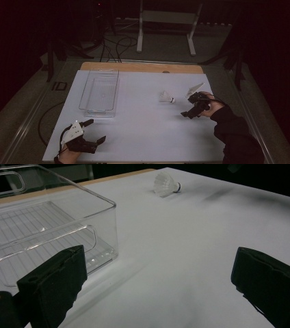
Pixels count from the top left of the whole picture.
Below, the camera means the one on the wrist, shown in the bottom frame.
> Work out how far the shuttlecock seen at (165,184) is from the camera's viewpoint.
39.6 cm.
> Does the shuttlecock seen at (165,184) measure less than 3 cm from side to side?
No.
